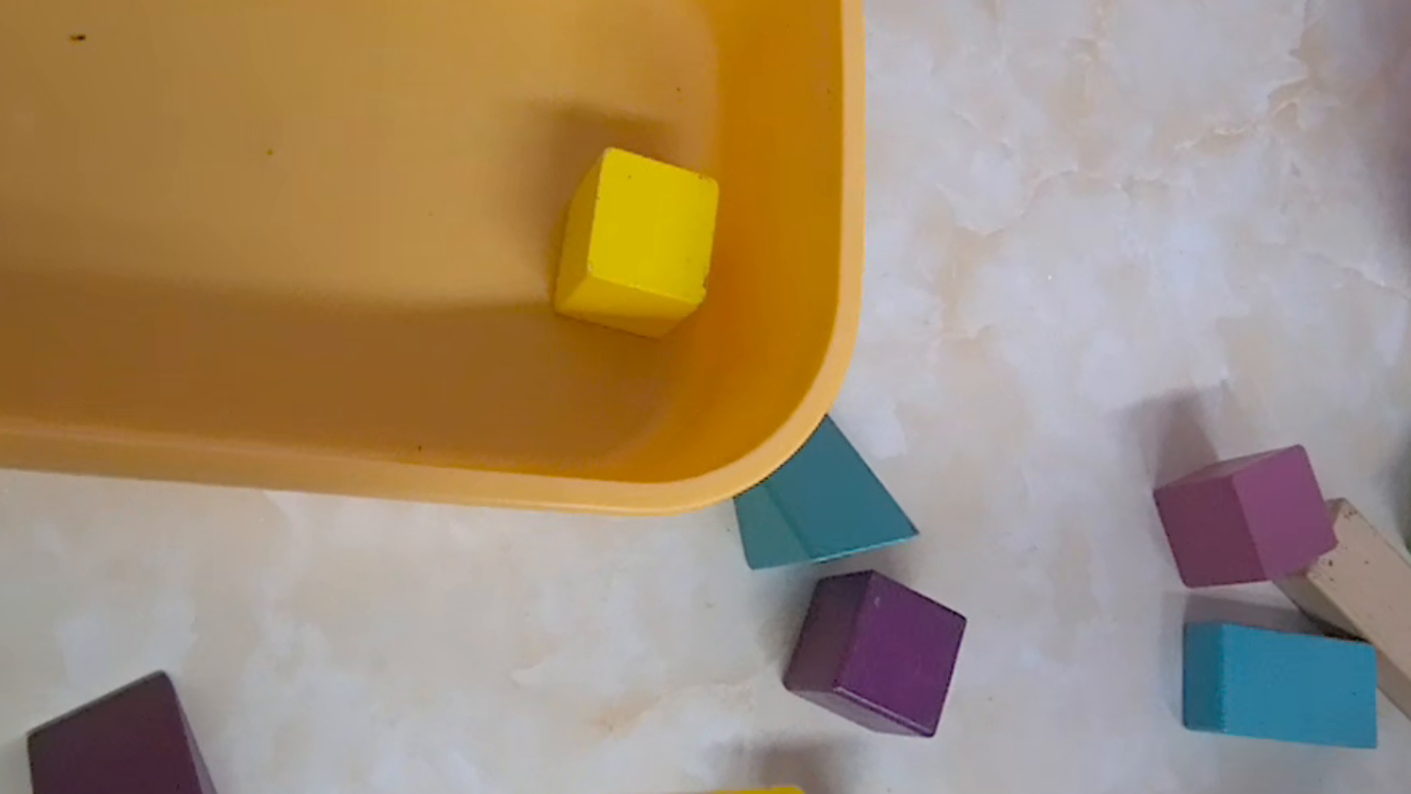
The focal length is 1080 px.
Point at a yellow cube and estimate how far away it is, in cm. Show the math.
Location: (637, 247)
Edges: (567, 225), (711, 262)
Span in pixels = sqrt((711 - 567)^2 + (262 - 225)^2) = 149 px
True span: about 3.4 cm
Depth = focal length * true span / span in pixels = 1080 * 3.4 / 149 = 24.6 cm
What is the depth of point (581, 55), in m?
0.282
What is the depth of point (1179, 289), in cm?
34.4
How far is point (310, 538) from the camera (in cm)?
24.7
